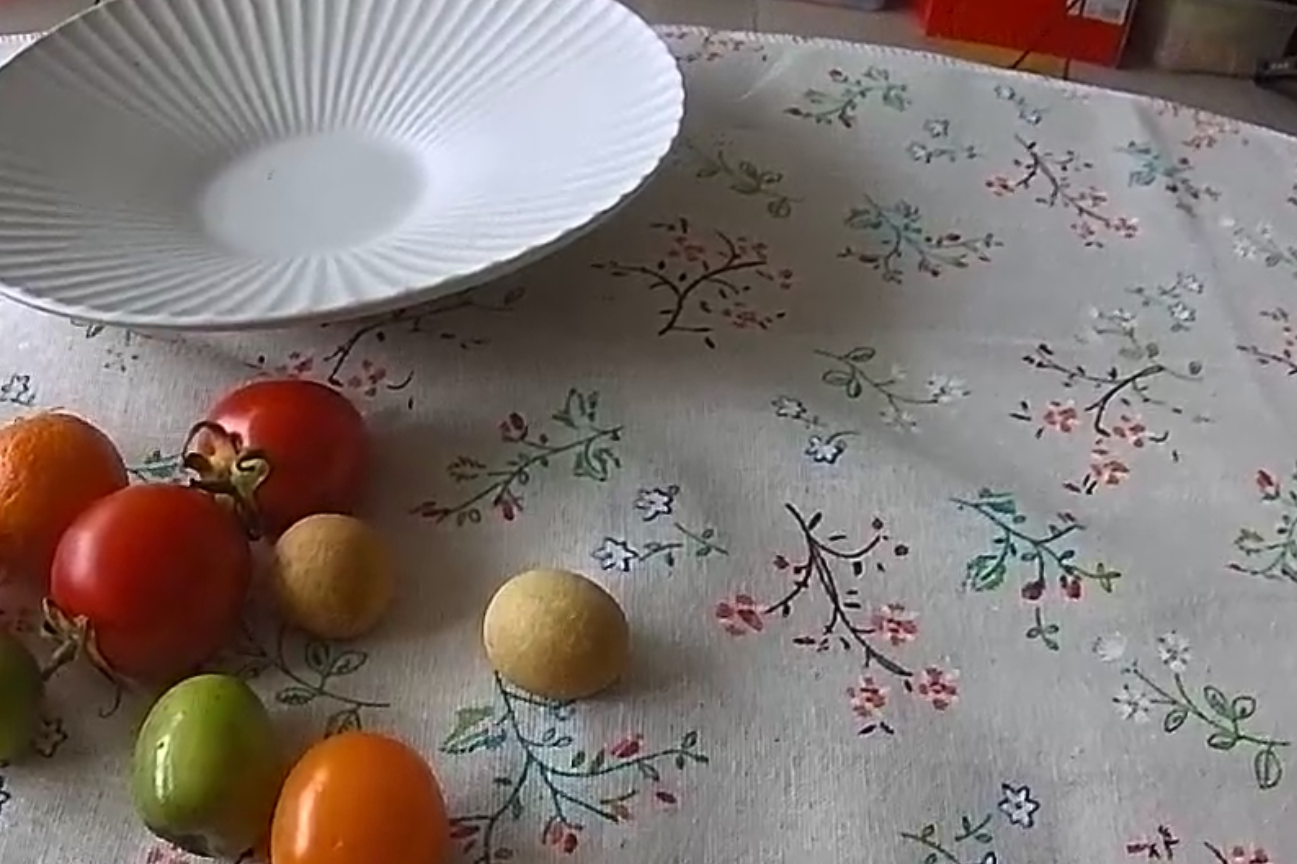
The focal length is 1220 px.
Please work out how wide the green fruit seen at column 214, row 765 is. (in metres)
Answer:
0.027 metres
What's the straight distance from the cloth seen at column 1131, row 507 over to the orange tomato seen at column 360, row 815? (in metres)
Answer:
0.201 metres
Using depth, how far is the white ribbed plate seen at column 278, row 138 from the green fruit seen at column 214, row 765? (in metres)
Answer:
0.228 metres
